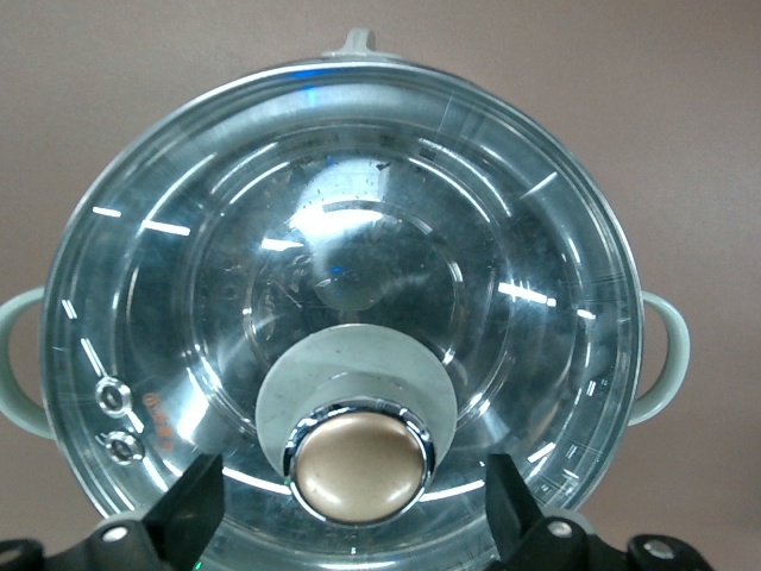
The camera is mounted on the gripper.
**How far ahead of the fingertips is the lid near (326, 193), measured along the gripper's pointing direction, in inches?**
Around 0.9 in to go.

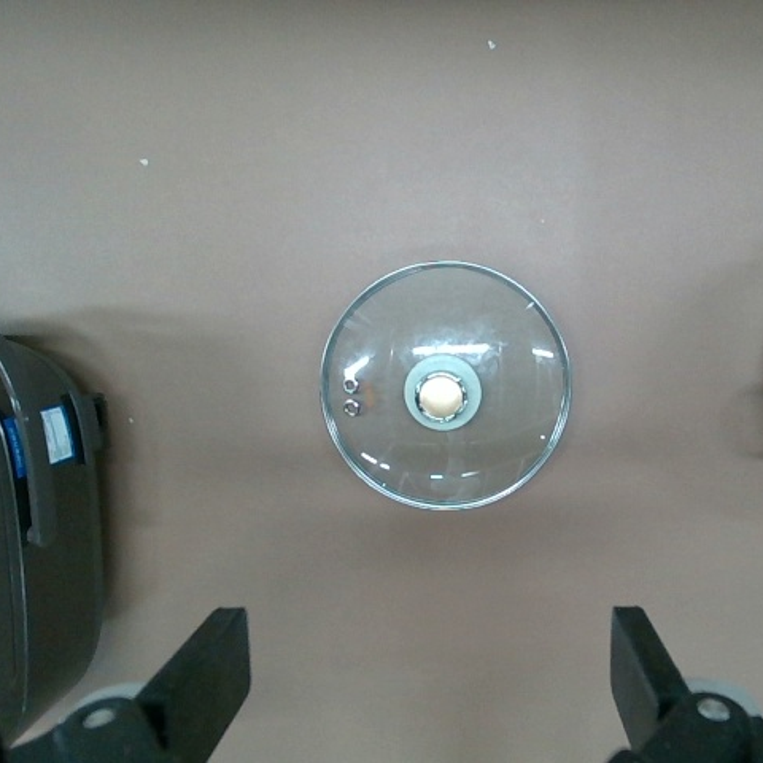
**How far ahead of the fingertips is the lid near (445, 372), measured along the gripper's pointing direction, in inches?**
Around 15.5 in to go.

